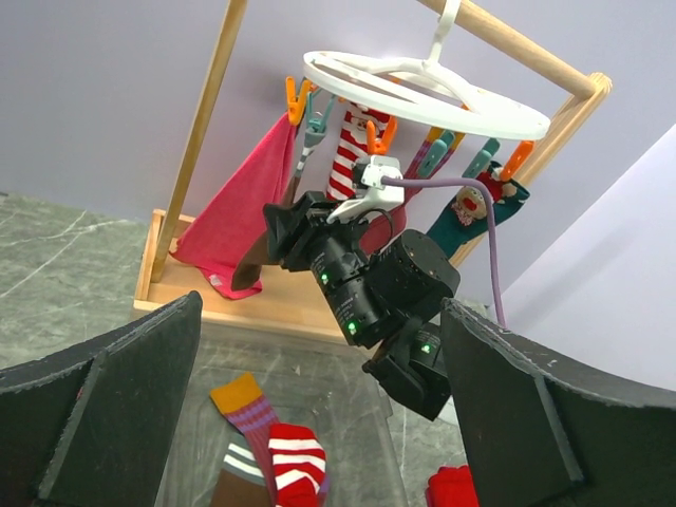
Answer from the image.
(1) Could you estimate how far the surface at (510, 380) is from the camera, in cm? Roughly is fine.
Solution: 9 cm.
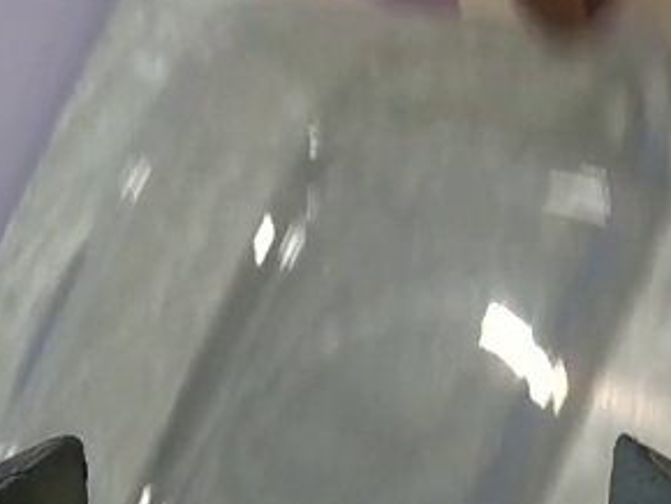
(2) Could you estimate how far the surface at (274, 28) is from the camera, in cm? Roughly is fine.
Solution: 64 cm.
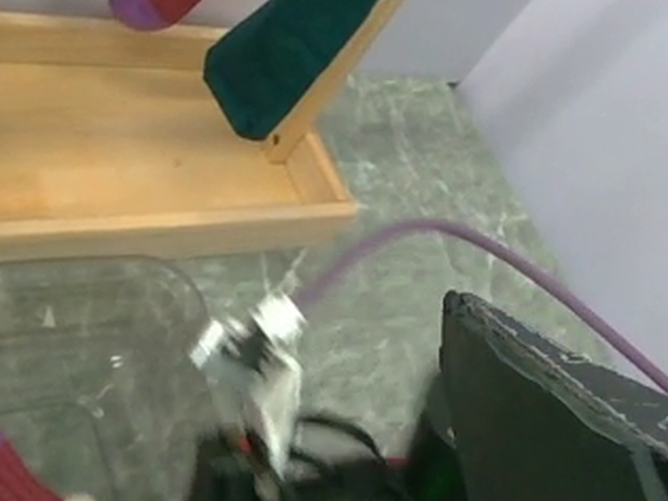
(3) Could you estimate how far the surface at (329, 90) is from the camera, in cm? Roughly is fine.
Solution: 77 cm.
